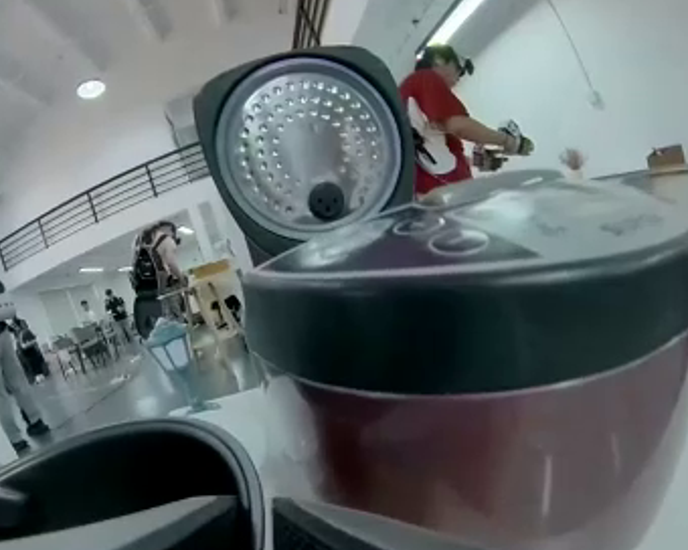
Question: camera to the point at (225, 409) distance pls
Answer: 45.3 cm.

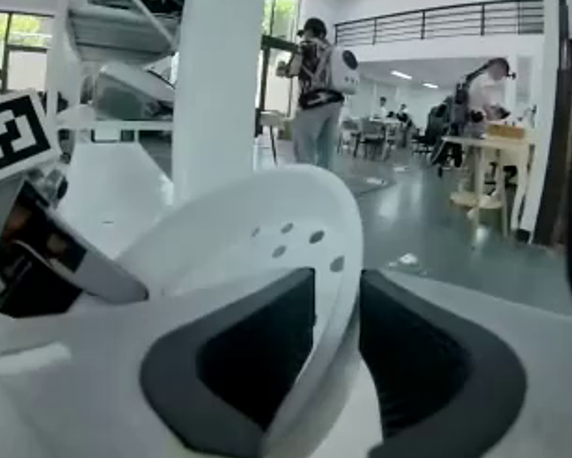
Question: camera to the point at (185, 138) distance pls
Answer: 93.1 cm.

